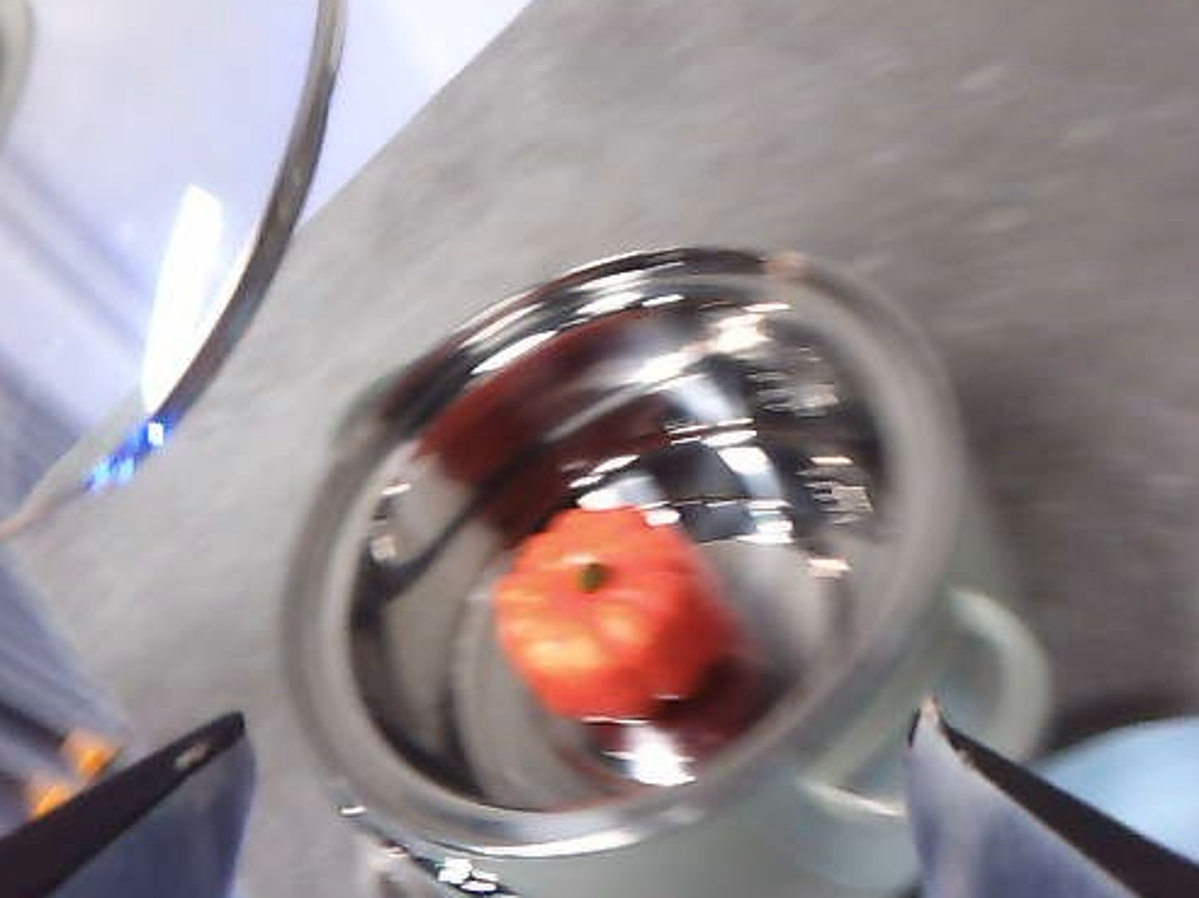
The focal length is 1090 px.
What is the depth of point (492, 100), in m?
0.823
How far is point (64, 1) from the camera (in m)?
0.282
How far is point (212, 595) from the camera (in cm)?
63.3
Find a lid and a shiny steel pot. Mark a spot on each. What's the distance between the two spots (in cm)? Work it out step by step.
Lid: at (62, 259), depth ≈ 28.4 cm
Shiny steel pot: at (747, 397), depth ≈ 42.3 cm
Gap in the image plane ≈ 19.9 cm
Depth gap = 42.3 - 28.4 = 13.9 cm
Total distance = √(gap in the image plane² + depth gap²) = √(19.9² + 13.9²) = 24.3 cm
